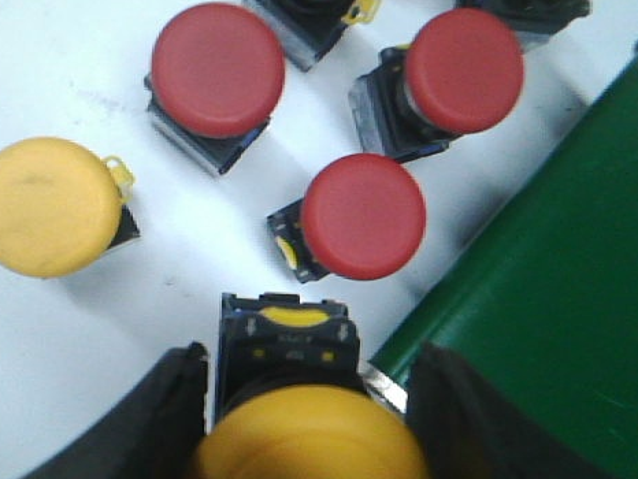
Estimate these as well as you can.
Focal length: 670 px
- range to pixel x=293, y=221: 233 mm
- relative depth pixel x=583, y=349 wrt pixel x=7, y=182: 39 mm
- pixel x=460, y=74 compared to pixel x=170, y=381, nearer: pixel x=170, y=381
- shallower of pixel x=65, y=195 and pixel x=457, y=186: pixel x=65, y=195
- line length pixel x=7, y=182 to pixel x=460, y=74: 134 mm
